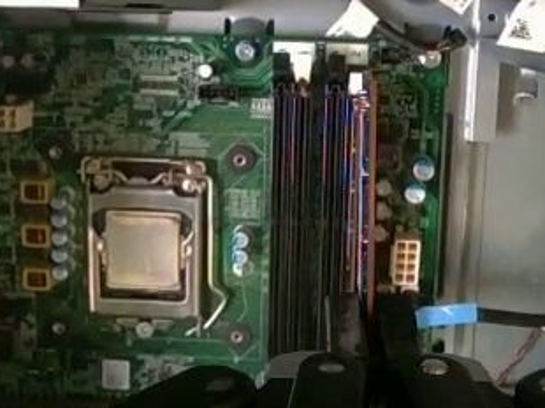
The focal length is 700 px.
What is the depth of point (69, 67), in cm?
27.6
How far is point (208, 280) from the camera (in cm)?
28.3
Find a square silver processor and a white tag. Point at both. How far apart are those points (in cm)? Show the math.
Square silver processor: at (143, 257), depth ≈ 28.0 cm
White tag: at (357, 20), depth ≈ 27.2 cm
Gap in the image plane ≈ 12.8 cm
Depth gap = 28.0 - 27.2 = 0.8 cm
Total distance = sqrt(gap in the image plane^2 + depth gap^2) = sqrt(12.8^2 + 0.8^2) = 12.8 cm
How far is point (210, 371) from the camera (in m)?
0.112
